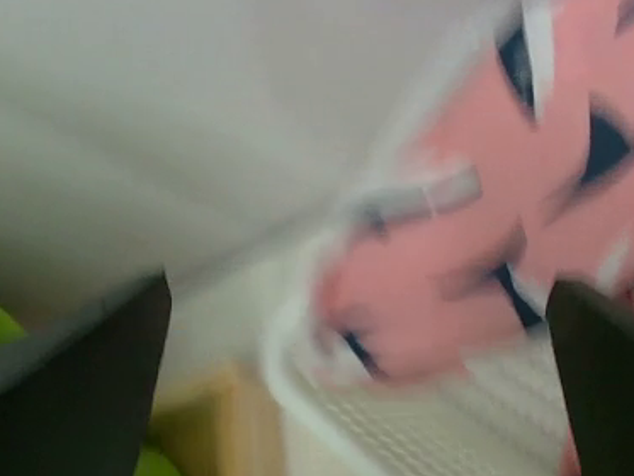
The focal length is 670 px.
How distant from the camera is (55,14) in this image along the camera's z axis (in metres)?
0.350

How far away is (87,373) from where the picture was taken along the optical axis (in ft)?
0.349

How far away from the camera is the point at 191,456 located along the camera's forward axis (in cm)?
54.4

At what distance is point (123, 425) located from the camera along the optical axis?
0.120m

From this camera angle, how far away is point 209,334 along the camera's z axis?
23.80 inches

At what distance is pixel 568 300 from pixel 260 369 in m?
0.454

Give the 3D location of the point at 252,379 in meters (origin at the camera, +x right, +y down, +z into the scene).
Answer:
(-0.055, 0.120, 0.549)

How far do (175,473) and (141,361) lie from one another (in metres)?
0.456

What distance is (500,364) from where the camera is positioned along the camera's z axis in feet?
1.422

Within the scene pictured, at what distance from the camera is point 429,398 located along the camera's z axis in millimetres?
445

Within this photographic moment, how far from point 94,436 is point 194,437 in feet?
1.540

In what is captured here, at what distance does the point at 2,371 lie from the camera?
0.291 ft

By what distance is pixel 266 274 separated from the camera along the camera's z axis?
59.4cm

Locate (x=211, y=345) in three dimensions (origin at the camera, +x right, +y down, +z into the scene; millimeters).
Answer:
(-96, 99, 598)

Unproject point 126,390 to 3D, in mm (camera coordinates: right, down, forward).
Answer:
(-35, 28, 121)
